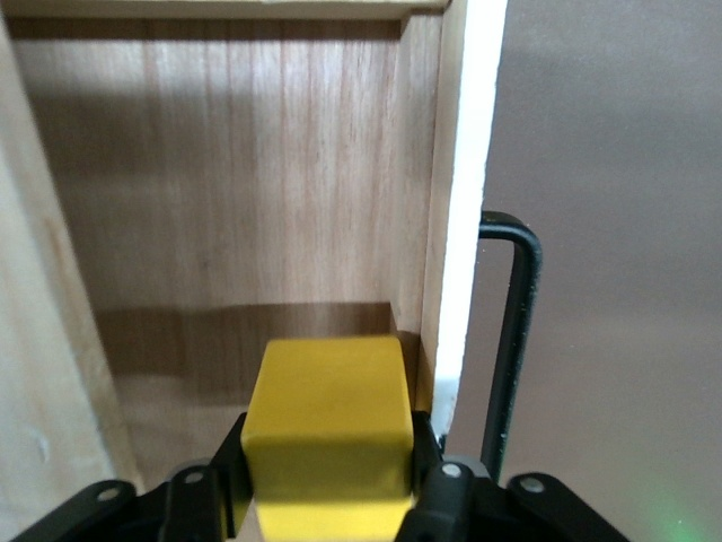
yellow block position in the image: <329, 421>
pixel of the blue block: not in view
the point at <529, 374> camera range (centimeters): 38.3
